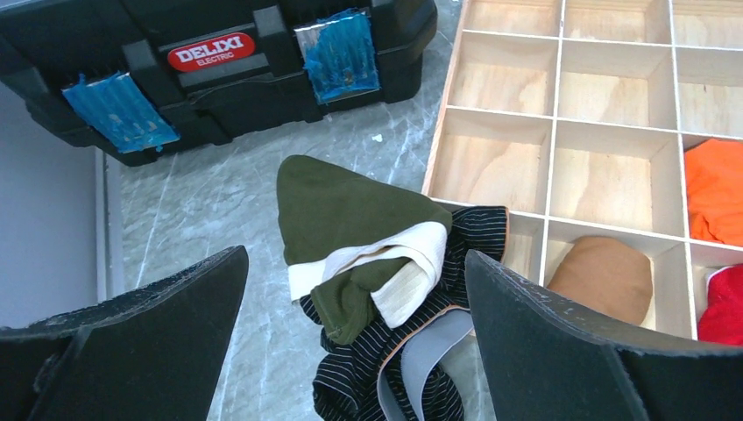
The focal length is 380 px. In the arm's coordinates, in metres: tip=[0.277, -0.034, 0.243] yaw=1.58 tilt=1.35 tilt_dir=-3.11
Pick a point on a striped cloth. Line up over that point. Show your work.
Striped cloth: pixel (344, 383)
Spot straight below the gripper: (388, 322)
Error right in the image ≈ -0.032 m
Error up in the image ≈ -0.041 m
Image right, in the arm's axes = (cos(yaw), sin(yaw)) = (cos(1.58), sin(1.58)) = (-0.009, 1.000)
Image up, in the arm's axes = (-sin(yaw), cos(yaw)) = (-1.000, -0.009)
Move = error right · image right + error up · image up = -0.032 · (-0.009, 1.000) + (-0.041) · (-1.000, -0.009) = (0.041, -0.032) m
Goal = tip + move = (0.277, -0.034) + (0.041, -0.032) = (0.318, -0.066) m
Distance to move = √(0.041² + (-0.032)²) = 0.052 m
Lined up already (within 0.02 m)? 0.052 ≥ 0.02, so no
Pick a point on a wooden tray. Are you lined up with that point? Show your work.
Wooden tray: pixel (594, 83)
Spot straight below the gripper: (388, 322)
Error right in the image ≈ 0.241 m
Error up in the image ≈ 0.285 m
Image right, in the arm's axes = (cos(yaw), sin(yaw)) = (cos(1.58), sin(1.58)) = (-0.009, 1.000)
Image up, in the arm's axes = (-sin(yaw), cos(yaw)) = (-1.000, -0.009)
Move = error right · image right + error up · image up = 0.241 · (-0.009, 1.000) + 0.285 · (-1.000, -0.009) = (-0.287, 0.238) m
Goal = tip + move = (0.277, -0.034) + (-0.287, 0.238) = (-0.010, 0.204) m
Distance to move = √((-0.287)² + 0.238²) = 0.373 m
Lined up (within 0.02 m)? 0.373 ≥ 0.02, so no
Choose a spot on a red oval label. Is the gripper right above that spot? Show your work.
Red oval label: pixel (225, 48)
Spot straight below the gripper: (388, 322)
Error right in the image ≈ -0.140 m
Error up in the image ≈ 0.235 m
Image right, in the arm's axes = (cos(yaw), sin(yaw)) = (cos(1.58), sin(1.58)) = (-0.009, 1.000)
Image up, in the arm's axes = (-sin(yaw), cos(yaw)) = (-1.000, -0.009)
Move = error right · image right + error up · image up = -0.140 · (-0.009, 1.000) + 0.235 · (-1.000, -0.009) = (-0.234, -0.142) m
Goal = tip + move = (0.277, -0.034) + (-0.234, -0.142) = (0.043, -0.176) m
Distance to move = √((-0.234)² + (-0.142)²) = 0.274 m
Lined up (within 0.02 m)? 0.274 ≥ 0.02, so no
